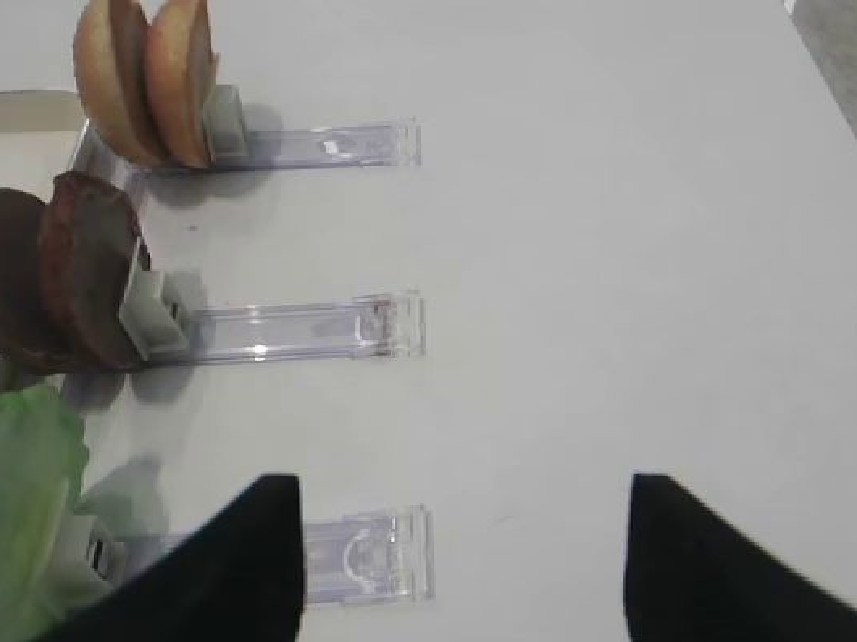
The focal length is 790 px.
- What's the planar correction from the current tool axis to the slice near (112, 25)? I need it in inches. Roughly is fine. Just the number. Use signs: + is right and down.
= [-6, -3]
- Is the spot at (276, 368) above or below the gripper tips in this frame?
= above
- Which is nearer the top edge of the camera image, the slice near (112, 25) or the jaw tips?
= the slice near (112, 25)
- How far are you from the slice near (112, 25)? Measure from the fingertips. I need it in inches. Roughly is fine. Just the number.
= 13
